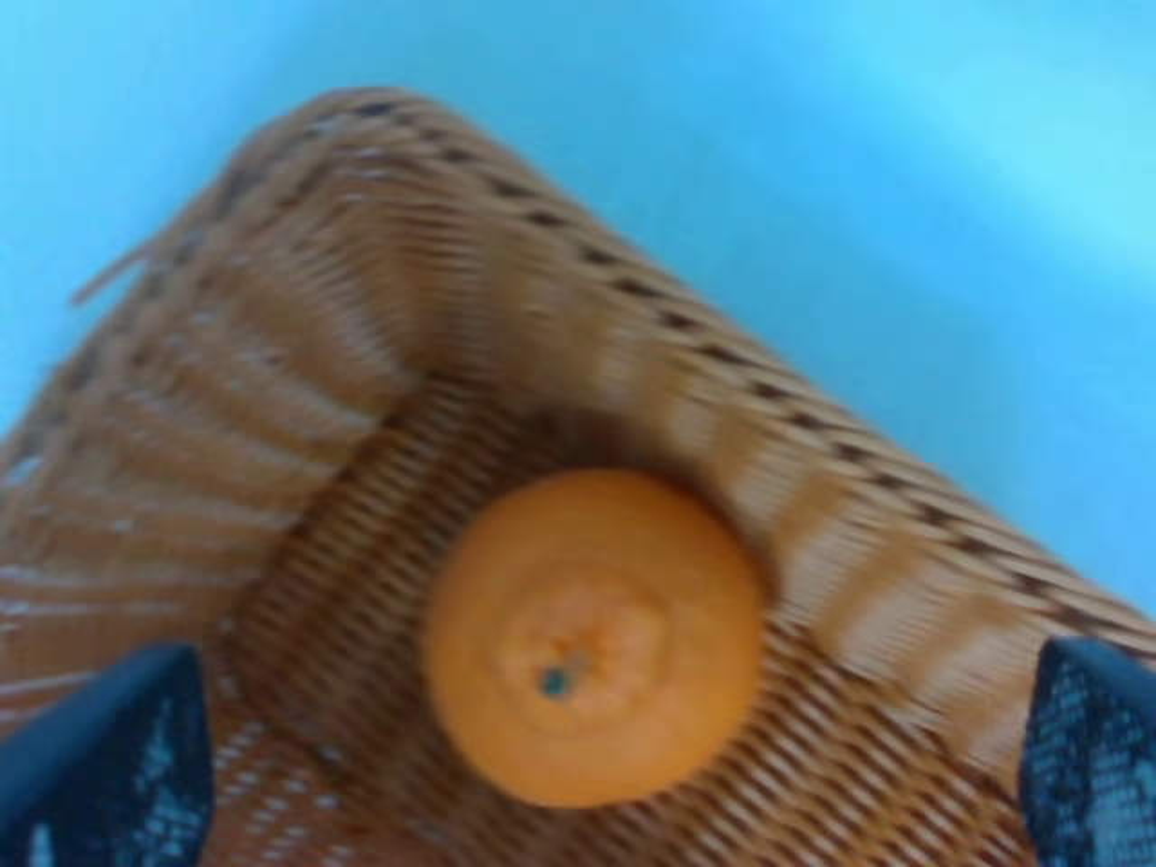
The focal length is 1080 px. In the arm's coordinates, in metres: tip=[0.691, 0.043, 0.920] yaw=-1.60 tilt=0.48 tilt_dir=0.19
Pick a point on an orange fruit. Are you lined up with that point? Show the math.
Orange fruit: pixel (591, 645)
Spot straight below the gripper: (659, 617)
Gap right in the picture ≈ -0.016 m
Gap up in the picture ≈ -0.006 m
Picture right, in the arm's axes = (cos(yaw), sin(yaw)) = (cos(-1.60), sin(-1.60)) = (-0.029, -1.000)
Picture up, in the arm's axes = (-sin(yaw), cos(yaw)) = (1.000, -0.029)
Move = gap right × picture right + gap up × picture up = -0.016 × (-0.029, -1.000) + (-0.006) × (1.000, -0.029) = (-0.006, 0.016) m
New position = tip + move = (0.691, 0.043) + (-0.006, 0.016) = (0.685, 0.059) m
Length of the move = √((-0.006)² + 0.016²) = 0.017 m
Lined up (within 0.02 m)? 0.017 < 0.02, so yes
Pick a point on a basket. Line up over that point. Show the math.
Basket: pixel (380, 329)
Spot straight below the gripper: (659, 617)
Gap right in the picture ≈ -0.073 m
Gap up in the picture ≈ 0.074 m
Picture right, in the arm's axes = (cos(yaw), sin(yaw)) = (cos(-1.60), sin(-1.60)) = (-0.029, -1.000)
Picture up, in the arm's axes = (-sin(yaw), cos(yaw)) = (1.000, -0.029)
Move = gap right × picture right + gap up × picture up = -0.073 × (-0.029, -1.000) + 0.074 × (1.000, -0.029) = (0.076, 0.071) m
New position = tip + move = (0.691, 0.043) + (0.076, 0.071) = (0.767, 0.114) m
Length of the move = √(0.076² + 0.071²) = 0.104 m
Lined up before the move (within 0.02 m)? 0.104 ≥ 0.02, so no
